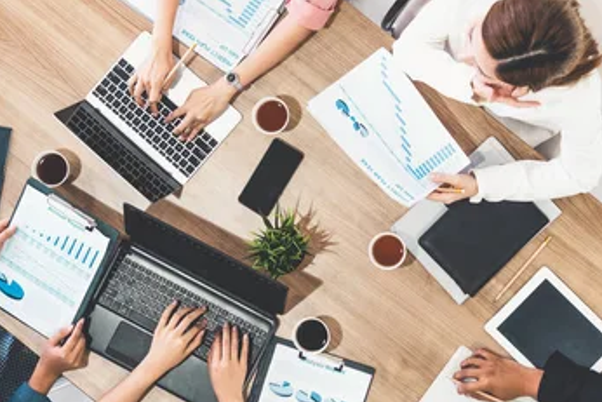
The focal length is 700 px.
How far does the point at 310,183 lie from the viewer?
5.26ft

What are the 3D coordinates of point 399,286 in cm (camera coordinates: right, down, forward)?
(22, 19, 158)

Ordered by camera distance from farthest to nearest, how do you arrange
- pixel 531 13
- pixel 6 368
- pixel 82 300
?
1. pixel 6 368
2. pixel 82 300
3. pixel 531 13

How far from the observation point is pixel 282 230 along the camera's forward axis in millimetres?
1540

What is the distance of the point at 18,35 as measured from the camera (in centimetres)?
167

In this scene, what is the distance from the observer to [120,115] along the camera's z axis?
5.36 ft

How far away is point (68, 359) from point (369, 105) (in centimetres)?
89

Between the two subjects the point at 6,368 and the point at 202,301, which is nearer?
the point at 202,301

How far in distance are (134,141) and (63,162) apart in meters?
0.16

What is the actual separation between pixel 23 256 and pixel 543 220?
1183mm

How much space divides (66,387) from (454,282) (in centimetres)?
128

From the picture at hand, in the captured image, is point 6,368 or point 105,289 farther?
point 6,368

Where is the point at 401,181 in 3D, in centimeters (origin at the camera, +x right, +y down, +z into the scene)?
(23, -4, 157)

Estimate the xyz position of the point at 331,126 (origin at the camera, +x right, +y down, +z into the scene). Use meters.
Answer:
(0.07, -0.17, 1.60)

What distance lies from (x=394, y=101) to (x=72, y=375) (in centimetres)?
96

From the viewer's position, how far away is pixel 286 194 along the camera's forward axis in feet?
5.27

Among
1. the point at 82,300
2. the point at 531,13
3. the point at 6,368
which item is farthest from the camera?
the point at 6,368

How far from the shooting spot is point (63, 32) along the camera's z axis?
5.47ft

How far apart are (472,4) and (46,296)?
1.17 meters

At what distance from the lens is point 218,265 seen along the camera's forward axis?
1546 millimetres

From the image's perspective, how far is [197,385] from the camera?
157 centimetres

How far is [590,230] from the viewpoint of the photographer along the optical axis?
5.12 feet
